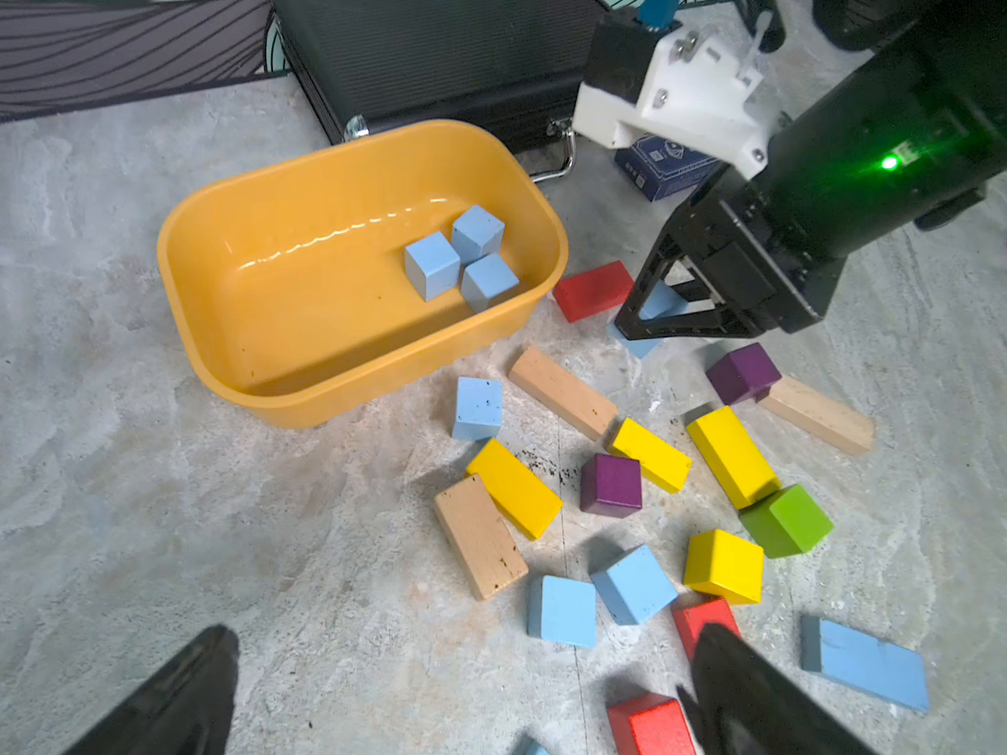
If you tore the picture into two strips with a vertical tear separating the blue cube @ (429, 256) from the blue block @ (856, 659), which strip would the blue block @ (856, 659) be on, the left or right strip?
right
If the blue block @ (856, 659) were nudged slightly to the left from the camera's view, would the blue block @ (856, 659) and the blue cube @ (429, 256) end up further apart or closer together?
closer together
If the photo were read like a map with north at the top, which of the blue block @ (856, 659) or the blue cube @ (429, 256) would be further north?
the blue cube
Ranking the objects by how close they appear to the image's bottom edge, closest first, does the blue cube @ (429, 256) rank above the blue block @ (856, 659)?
no
